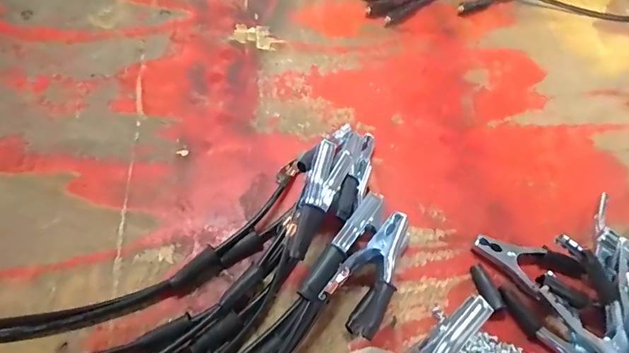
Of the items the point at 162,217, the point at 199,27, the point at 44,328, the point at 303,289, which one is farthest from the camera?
the point at 199,27

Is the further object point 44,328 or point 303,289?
point 44,328

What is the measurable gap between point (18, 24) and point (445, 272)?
79.8 cm

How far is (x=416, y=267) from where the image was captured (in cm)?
55.1

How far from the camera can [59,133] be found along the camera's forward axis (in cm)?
61.8

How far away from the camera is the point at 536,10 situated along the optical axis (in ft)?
2.797

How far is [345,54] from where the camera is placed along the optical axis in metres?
0.760

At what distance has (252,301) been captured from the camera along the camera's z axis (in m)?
0.506

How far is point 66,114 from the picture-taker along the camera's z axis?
640mm

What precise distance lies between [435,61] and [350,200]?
371mm

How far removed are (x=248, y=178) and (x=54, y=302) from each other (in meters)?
0.279

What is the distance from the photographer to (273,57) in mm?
743

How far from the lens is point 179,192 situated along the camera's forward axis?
0.593 meters

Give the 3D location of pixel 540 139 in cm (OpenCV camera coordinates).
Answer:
(36.3, -6.0, 68.3)

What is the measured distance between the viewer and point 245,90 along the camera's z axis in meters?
0.701

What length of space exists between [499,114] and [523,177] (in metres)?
0.118

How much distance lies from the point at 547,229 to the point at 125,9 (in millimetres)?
799

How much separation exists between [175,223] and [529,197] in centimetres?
50.7

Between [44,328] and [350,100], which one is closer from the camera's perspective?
[44,328]

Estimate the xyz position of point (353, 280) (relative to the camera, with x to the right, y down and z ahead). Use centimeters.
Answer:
(4.9, 13.2, 53.7)

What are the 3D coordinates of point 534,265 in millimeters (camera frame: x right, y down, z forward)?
(291, 117, 562)

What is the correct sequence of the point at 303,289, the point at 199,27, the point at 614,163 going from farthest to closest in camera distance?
1. the point at 199,27
2. the point at 614,163
3. the point at 303,289

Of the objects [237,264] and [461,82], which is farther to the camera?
[461,82]
